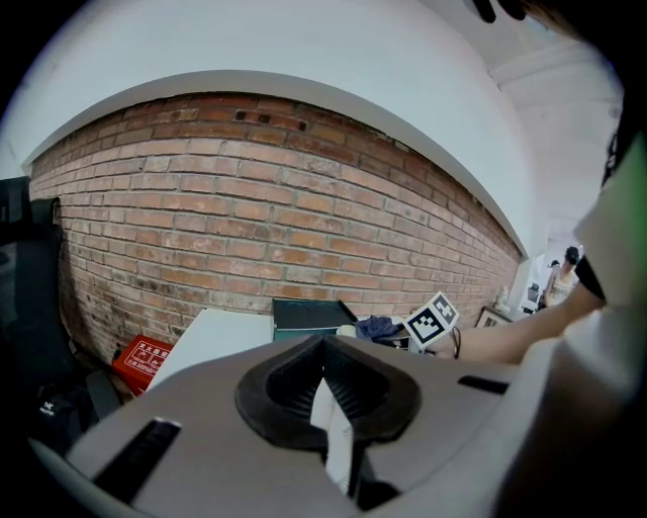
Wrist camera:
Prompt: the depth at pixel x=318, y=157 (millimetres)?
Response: 423

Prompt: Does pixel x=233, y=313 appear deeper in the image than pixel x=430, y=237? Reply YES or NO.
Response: NO

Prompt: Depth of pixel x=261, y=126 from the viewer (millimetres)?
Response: 358

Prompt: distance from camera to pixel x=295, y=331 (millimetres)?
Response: 360

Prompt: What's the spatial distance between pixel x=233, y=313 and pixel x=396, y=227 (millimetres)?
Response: 668

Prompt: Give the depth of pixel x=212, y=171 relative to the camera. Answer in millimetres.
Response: 357

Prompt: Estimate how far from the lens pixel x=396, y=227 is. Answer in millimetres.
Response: 543

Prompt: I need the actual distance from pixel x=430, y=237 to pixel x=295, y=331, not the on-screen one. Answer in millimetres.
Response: 662

